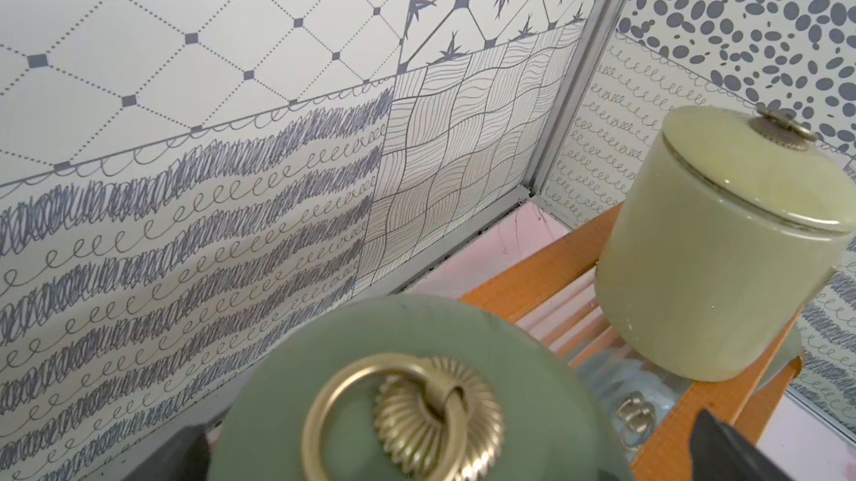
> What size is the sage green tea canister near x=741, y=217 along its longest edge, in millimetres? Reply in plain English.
That's around 107 mm.
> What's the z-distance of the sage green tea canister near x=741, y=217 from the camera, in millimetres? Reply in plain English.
Close to 172 mm.
